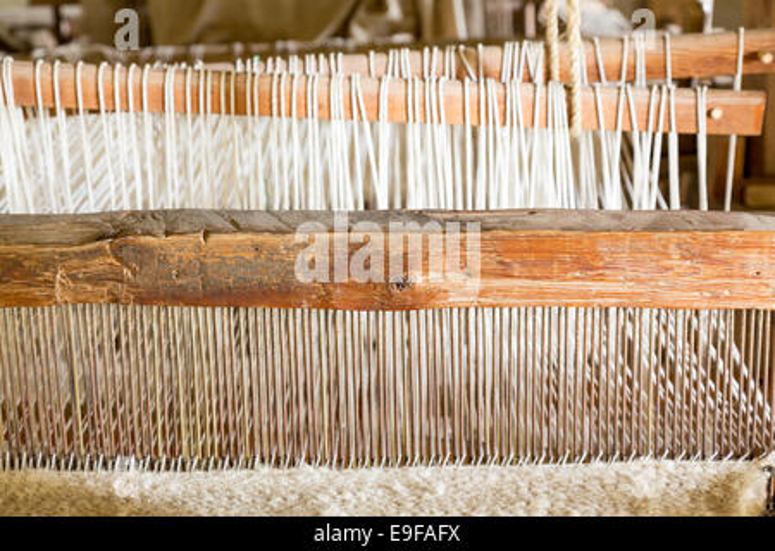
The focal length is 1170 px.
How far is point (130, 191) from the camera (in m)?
0.995
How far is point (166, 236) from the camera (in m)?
0.840
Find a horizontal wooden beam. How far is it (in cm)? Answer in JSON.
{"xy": [400, 93], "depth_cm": 93.0}
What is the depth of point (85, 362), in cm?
88.5
